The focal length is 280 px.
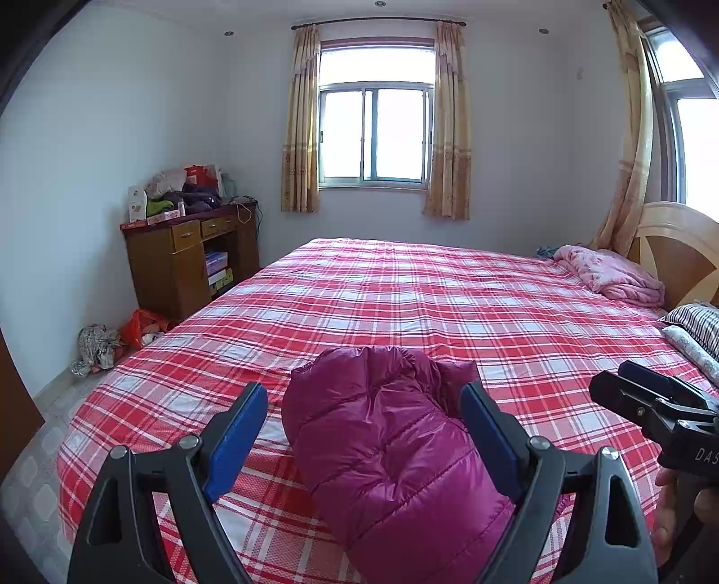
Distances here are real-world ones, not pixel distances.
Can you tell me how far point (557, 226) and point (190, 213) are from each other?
2953mm

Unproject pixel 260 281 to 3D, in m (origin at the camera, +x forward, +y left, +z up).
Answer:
(0.889, 0.343, 0.094)

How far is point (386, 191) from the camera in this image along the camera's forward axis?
219.9 centimetres

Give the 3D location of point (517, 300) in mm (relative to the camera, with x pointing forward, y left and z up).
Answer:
(795, -498, 28)

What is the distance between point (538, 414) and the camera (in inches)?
14.32

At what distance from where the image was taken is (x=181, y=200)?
1528 millimetres

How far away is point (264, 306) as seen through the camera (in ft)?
2.289

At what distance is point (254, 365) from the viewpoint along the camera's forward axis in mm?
470

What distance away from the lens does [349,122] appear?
6.806 ft

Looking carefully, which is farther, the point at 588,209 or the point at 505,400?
the point at 588,209

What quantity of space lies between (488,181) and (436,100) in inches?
31.85

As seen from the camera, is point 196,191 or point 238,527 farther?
point 196,191

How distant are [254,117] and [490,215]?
7.777 feet

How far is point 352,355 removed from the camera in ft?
1.062

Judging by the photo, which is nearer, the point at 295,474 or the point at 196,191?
the point at 295,474

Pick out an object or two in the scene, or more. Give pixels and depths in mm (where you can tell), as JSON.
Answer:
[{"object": "red plaid cover", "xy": [449, 297], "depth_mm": 804}, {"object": "pink blanket", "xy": [616, 274]}, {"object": "wooden headboard", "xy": [677, 242]}, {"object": "wooden desk", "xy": [189, 261], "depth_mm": 1598}]

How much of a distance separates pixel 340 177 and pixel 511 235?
159.4 centimetres

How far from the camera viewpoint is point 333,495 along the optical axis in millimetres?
204
